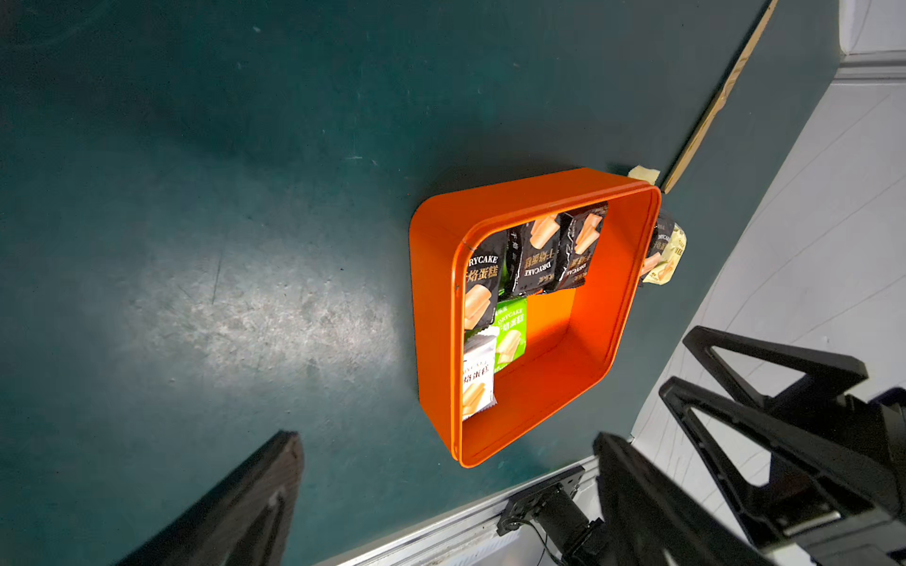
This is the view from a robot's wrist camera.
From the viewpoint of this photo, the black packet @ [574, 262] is 0.25 m away.
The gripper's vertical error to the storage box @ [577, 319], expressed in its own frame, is 0.10 m down.
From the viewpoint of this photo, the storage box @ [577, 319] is 0.33 m away.
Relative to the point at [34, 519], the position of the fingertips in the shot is higher.
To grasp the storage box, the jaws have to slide right.
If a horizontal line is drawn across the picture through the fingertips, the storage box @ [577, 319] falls above it.
